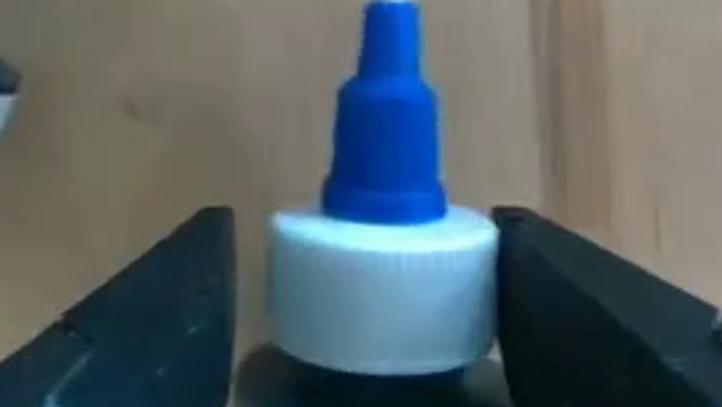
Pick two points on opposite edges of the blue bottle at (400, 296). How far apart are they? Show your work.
Real size ≈ 2.4 cm
Edges: (270, 296), (494, 296)
Apparent size = 494 - 270 = 224 px
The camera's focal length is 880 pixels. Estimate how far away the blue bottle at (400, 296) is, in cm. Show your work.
Depth = focal length * real size / apparent size = 880 * 2.4 / 224 = 9.4 cm
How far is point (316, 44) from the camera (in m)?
0.118
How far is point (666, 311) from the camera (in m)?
0.075
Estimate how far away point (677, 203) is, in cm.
12.6
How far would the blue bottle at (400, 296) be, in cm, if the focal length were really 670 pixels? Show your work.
Depth = focal length * real size / apparent size = 670 * 2.4 / 224 = 7.2 cm
